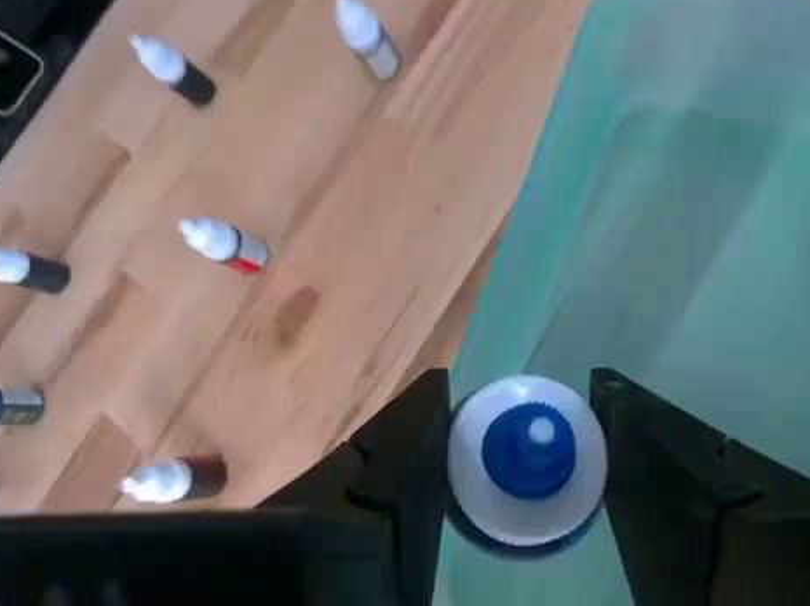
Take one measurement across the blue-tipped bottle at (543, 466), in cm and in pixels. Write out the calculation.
Physical size ≈ 2.4 cm
Edge pixels: (448, 466), (607, 466)
Apparent size = 607 - 448 = 159 px
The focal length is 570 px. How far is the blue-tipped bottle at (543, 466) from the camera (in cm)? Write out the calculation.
Distance = focal length * physical size / apparent size = 570 * 2.4 / 159 = 8.6 cm
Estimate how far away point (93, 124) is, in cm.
34.4
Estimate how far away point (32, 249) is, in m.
0.333
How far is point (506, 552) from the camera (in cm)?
8.9
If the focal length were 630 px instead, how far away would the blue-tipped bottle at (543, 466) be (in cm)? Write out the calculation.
Distance = focal length * physical size / apparent size = 630 * 2.4 / 159 = 9.5 cm
